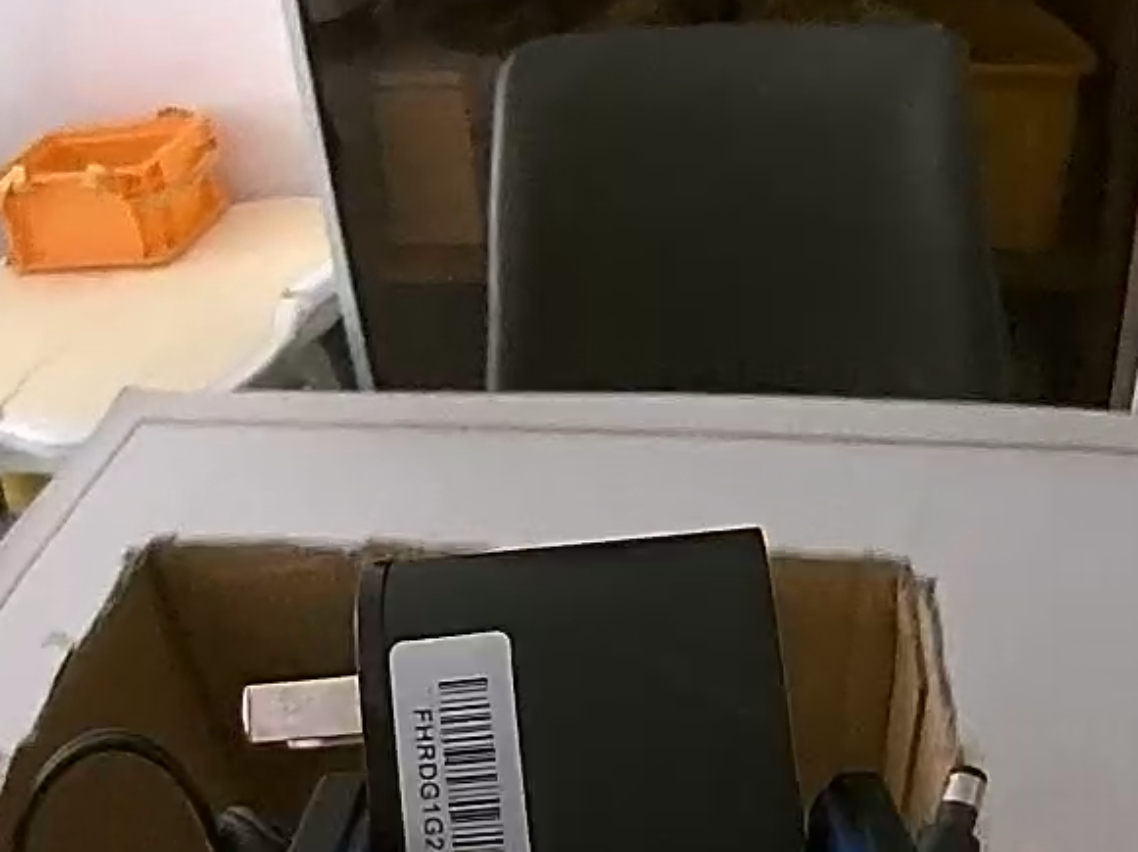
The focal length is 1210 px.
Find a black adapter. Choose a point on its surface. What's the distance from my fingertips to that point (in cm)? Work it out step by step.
Where the fingertips would meet: pixel (610, 833), depth ≈ 12.9 cm
Black adapter: pixel (576, 721), depth ≈ 11.0 cm
Ahead = object depth − fingertip depth = 11.0 − 12.9 = -1.9 cm
Right of the fingertips ≈ -0.3 cm
Down from the fingertips ≈ -1.6 cm
Distance = √(ahead² + right² + down²) = √((-1.9)² + (-0.3)² + (-1.6)²) = 2.5 cm
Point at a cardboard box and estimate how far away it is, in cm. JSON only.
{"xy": [194, 623], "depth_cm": 35.4}
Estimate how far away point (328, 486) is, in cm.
63.4
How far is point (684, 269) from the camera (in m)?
0.916
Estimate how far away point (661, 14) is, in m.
1.152
